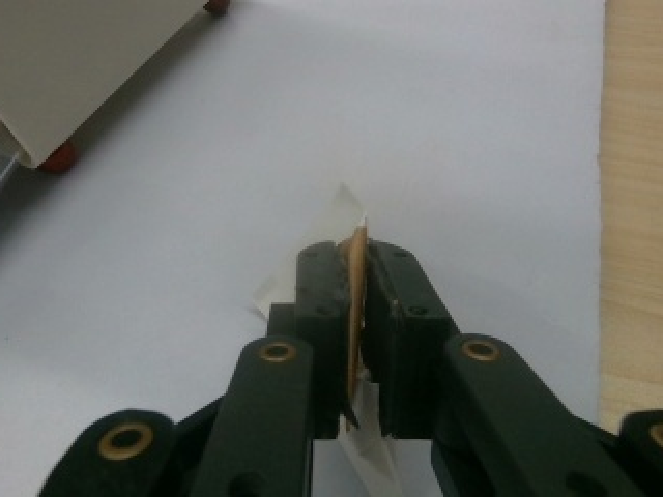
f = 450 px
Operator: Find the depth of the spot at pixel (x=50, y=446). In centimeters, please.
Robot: 11.8
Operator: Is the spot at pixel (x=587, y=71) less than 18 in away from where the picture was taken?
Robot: yes
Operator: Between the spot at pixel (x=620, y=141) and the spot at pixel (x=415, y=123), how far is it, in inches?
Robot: 3.4
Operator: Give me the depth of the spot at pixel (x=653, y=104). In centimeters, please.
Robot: 20.0
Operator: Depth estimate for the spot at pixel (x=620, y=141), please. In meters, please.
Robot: 0.189
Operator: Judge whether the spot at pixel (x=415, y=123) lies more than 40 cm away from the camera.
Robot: no
